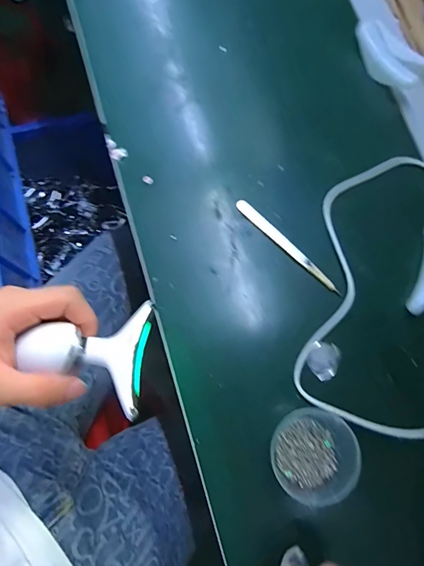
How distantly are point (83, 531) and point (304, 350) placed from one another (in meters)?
0.289

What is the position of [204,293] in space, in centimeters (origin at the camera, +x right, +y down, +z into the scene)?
(-0.7, 1.0, 34.9)

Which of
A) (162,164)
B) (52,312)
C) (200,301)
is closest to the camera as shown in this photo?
(52,312)

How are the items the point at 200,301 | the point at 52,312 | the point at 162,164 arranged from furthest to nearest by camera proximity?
the point at 162,164 → the point at 200,301 → the point at 52,312

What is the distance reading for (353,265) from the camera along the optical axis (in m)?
0.358

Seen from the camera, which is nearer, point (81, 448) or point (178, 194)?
point (178, 194)

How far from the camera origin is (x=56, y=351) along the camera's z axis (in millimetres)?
263

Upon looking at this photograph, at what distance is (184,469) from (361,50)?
0.544 m

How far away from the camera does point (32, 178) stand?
0.956m

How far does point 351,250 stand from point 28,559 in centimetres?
40.8

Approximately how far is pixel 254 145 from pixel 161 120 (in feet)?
0.326

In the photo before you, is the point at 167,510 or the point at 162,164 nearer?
the point at 162,164

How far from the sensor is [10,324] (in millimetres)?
259

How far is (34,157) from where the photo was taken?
91.3 cm

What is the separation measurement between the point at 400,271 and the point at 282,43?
276 millimetres

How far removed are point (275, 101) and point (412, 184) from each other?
165 mm

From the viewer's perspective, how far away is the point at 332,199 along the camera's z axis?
367 mm

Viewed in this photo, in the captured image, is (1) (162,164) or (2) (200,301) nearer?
(2) (200,301)

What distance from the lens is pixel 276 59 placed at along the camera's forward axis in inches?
16.43

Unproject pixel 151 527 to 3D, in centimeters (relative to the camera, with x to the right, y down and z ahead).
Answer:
(-6.9, 28.1, 42.5)

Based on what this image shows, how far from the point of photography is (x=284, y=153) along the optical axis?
39.2cm

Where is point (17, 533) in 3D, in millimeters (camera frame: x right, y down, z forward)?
(-175, 226, 337)

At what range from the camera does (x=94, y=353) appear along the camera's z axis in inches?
10.64
